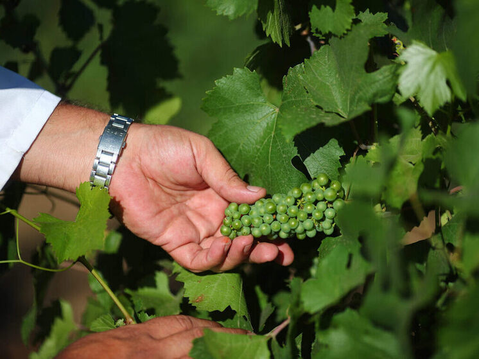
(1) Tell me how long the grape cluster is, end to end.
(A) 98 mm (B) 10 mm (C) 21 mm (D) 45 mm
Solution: A
